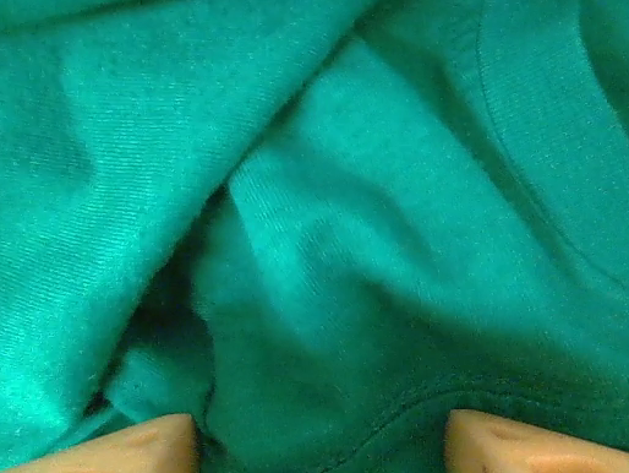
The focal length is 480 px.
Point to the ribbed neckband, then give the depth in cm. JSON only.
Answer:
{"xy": [534, 142], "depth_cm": 8.6}

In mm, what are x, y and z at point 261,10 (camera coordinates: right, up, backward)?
(-9, 39, -84)

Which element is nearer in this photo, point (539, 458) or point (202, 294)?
point (539, 458)

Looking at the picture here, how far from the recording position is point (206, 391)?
0.091 m

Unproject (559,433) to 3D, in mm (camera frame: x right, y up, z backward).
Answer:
(44, -36, -84)

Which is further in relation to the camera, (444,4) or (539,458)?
(444,4)

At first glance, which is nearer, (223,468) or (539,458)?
(539,458)

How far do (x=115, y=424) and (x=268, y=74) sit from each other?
7.1cm

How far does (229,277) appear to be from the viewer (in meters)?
0.093

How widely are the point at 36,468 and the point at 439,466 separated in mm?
71

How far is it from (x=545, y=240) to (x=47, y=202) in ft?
0.292

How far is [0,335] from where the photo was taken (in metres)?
0.083

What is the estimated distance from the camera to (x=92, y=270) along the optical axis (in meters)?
0.082

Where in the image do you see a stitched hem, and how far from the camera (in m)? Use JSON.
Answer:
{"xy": [326, 466], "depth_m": 0.088}

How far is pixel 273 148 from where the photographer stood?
0.089 metres

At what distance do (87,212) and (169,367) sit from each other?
32 millimetres

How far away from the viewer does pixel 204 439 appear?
0.093 m

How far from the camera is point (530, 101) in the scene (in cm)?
8.7

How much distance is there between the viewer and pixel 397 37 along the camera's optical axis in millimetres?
92
